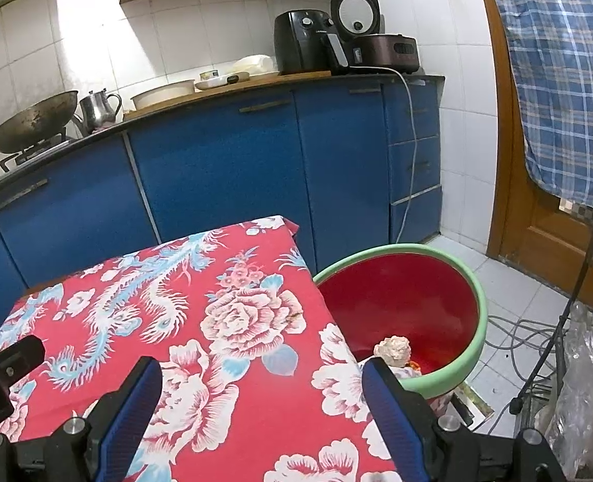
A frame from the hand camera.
1. From where the camera is, is the point at 18,132 the more distant one compared to the point at 500,121? (Y/N)
N.
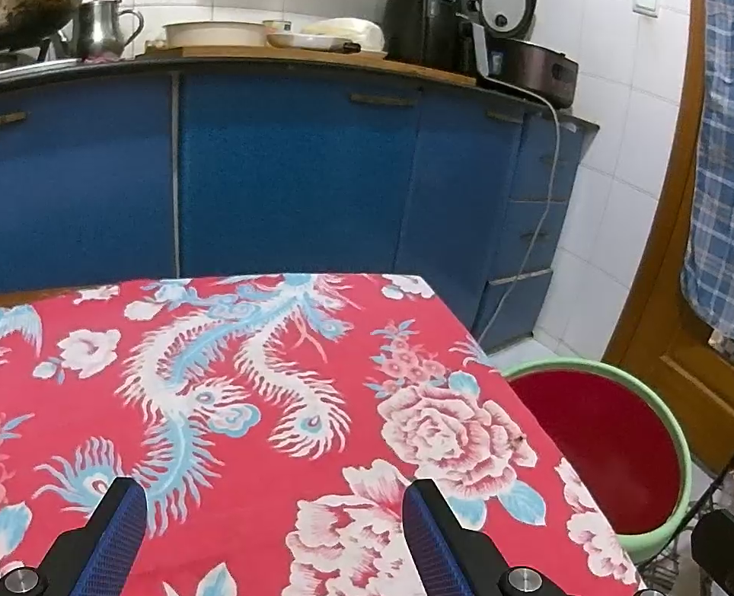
2. From where the camera is, is the point at 584,498 the more distant one compared to the point at 627,148? (Y/N)
N.
